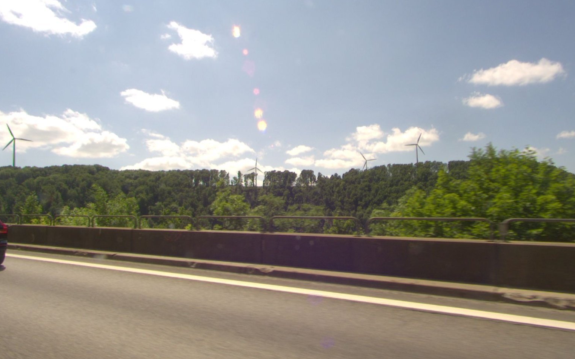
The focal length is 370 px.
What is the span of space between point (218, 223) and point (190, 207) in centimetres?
1219

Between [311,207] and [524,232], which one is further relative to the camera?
[311,207]

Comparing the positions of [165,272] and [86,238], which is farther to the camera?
[86,238]

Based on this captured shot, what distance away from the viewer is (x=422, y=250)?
22.8ft

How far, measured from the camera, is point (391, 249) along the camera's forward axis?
725 cm

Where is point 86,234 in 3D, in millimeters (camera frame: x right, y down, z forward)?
(-6988, 1829, 12729)

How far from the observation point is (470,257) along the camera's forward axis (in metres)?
6.49

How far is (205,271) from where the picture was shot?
8630 millimetres

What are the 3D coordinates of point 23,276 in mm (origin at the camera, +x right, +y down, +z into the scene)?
(-5945, 2110, 8221)

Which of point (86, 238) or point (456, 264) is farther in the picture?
point (86, 238)

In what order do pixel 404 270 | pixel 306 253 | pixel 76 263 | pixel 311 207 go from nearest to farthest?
pixel 404 270
pixel 306 253
pixel 76 263
pixel 311 207

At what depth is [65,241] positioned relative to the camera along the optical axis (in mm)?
13325

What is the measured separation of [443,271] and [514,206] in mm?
6790

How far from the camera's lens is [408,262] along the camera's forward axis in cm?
703

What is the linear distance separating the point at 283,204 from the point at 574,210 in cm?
1000

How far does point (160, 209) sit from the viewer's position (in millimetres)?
26433

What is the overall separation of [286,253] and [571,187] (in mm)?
8777

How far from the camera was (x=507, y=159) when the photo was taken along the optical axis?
47.0 feet

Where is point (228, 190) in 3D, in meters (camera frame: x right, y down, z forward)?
(-2.73, 0.50, 17.03)

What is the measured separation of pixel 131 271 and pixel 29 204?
2109 centimetres

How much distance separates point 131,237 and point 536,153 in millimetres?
12762

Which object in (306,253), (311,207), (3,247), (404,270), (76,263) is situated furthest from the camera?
(311,207)

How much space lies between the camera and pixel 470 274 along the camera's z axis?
648 cm
